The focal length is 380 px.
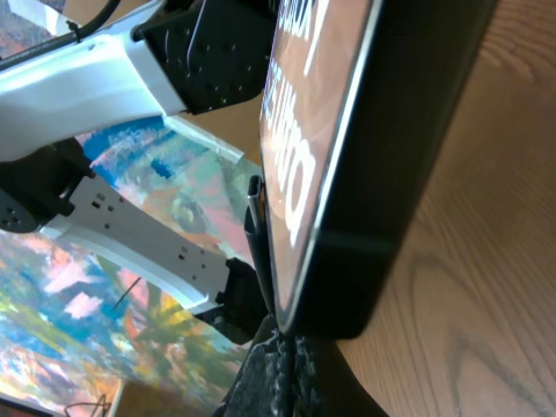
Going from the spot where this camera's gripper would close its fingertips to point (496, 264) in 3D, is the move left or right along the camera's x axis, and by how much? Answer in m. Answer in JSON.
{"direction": "right", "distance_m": 0.193}

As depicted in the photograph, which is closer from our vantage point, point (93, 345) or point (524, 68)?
point (524, 68)

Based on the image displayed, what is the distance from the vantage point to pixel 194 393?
1.614 m

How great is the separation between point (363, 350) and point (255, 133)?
656 millimetres

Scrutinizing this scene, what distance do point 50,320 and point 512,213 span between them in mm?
1482

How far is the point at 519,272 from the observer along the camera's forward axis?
1.007ft

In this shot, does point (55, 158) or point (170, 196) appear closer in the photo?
point (55, 158)

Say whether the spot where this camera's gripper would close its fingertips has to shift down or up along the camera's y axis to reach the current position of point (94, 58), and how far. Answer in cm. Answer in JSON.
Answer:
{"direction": "up", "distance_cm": 13.5}

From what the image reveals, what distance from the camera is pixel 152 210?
42.49 inches

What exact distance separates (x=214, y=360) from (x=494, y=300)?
1373mm

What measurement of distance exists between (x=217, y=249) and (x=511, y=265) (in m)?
0.937

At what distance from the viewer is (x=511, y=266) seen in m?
0.315

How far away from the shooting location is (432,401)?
12.68 inches

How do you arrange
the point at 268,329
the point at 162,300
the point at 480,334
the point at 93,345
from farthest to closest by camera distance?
the point at 93,345 > the point at 162,300 > the point at 480,334 > the point at 268,329

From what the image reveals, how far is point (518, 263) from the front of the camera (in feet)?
1.023

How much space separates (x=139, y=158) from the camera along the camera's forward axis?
992 millimetres

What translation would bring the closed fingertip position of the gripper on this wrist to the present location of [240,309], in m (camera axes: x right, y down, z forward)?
(-0.044, 0.083, 0.342)

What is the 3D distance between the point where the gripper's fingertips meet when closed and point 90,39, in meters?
0.252

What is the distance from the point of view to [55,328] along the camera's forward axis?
1359mm

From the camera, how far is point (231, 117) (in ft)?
3.066

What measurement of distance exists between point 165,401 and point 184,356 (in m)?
0.335

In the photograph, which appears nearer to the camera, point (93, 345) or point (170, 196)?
point (170, 196)

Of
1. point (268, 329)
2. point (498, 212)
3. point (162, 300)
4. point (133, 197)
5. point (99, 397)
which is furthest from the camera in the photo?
point (99, 397)

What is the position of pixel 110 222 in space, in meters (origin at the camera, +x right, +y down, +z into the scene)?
(-0.169, 0.015, 0.380)

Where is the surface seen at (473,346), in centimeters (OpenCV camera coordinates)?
(16.4, 11.6, 31.3)

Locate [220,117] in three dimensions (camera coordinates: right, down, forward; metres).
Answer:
(-0.142, -0.226, 0.934)

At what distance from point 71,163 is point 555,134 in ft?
1.493
